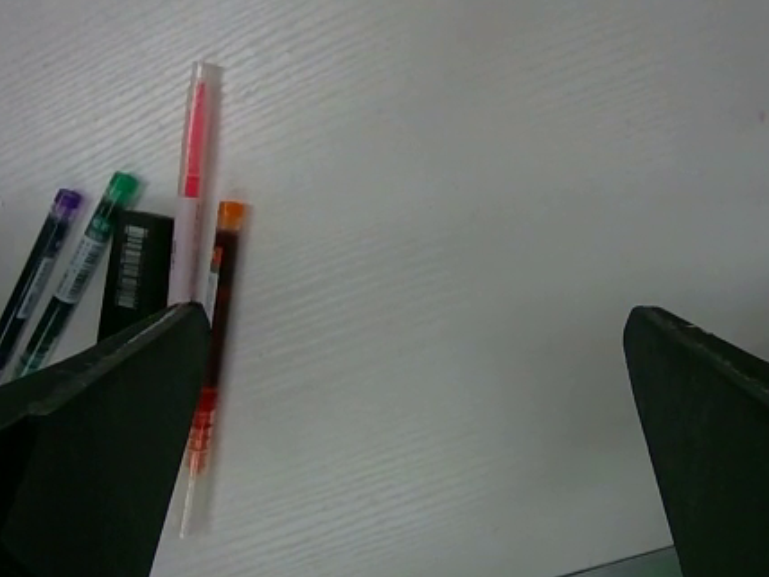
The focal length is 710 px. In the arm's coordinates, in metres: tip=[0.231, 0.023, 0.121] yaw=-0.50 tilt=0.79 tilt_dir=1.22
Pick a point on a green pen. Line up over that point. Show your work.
Green pen: pixel (121, 193)
Where the gripper would land: (466, 252)
Error right in the image ≈ -0.138 m
Error up in the image ≈ 0.024 m
Image right, in the arm's axes = (cos(yaw), sin(yaw)) = (cos(-0.50), sin(-0.50)) = (0.878, -0.479)
Image up, in the arm's axes = (-sin(yaw), cos(yaw)) = (0.479, 0.878)
Move = error right × image right + error up × image up = -0.138 × (0.878, -0.479) + 0.024 × (0.479, 0.878) = (-0.110, 0.087) m
Goal = tip + move = (0.231, 0.023) + (-0.110, 0.087) = (0.121, 0.110) m
Length of the move = √((-0.110)² + 0.087²) = 0.140 m
Already lined up (within 0.02 m)? 0.140 ≥ 0.02, so no
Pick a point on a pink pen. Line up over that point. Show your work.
Pink pen: pixel (185, 279)
Where the gripper would land: (466, 252)
Error right in the image ≈ -0.111 m
Error up in the image ≈ -0.011 m
Image right, in the arm's axes = (cos(yaw), sin(yaw)) = (cos(-0.50), sin(-0.50)) = (0.878, -0.479)
Image up, in the arm's axes = (-sin(yaw), cos(yaw)) = (0.479, 0.878)
Move = error right × image right + error up × image up = -0.111 × (0.878, -0.479) + (-0.011) × (0.479, 0.878) = (-0.103, 0.044) m
Goal = tip + move = (0.231, 0.023) + (-0.103, 0.044) = (0.128, 0.067) m
Length of the move = √((-0.103)² + 0.044²) = 0.112 m
Already lined up (within 0.02 m)? 0.112 ≥ 0.02, so no
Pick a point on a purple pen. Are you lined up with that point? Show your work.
Purple pen: pixel (42, 261)
Where the gripper would land: (466, 252)
Error right in the image ≈ -0.175 m
Error up in the image ≈ -0.005 m
Image right, in the arm's axes = (cos(yaw), sin(yaw)) = (cos(-0.50), sin(-0.50)) = (0.878, -0.479)
Image up, in the arm's axes = (-sin(yaw), cos(yaw)) = (0.479, 0.878)
Move = error right × image right + error up × image up = -0.175 × (0.878, -0.479) + (-0.005) × (0.479, 0.878) = (-0.156, 0.079) m
Goal = tip + move = (0.231, 0.023) + (-0.156, 0.079) = (0.075, 0.102) m
Length of the move = √((-0.156)² + 0.079²) = 0.175 m
Lined up (within 0.02 m)? 0.175 ≥ 0.02, so no
